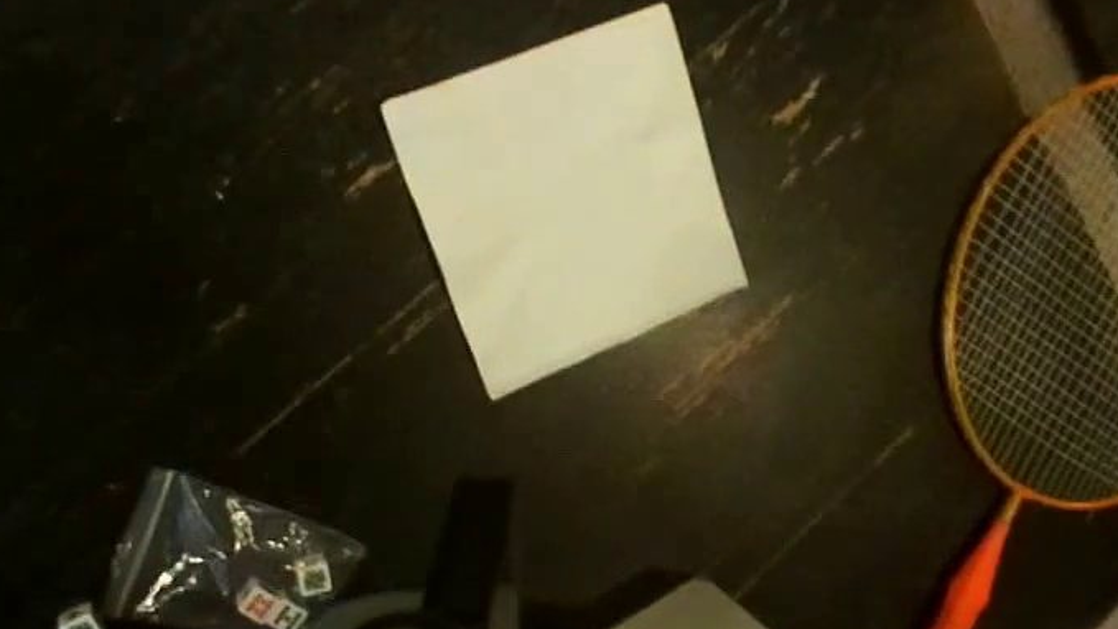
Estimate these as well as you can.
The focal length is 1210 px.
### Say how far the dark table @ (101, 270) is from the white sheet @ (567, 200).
Around 239 millimetres.

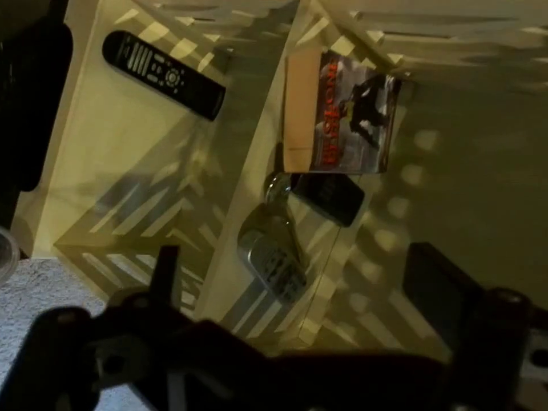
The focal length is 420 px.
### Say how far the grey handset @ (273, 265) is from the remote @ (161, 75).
Around 347 millimetres.

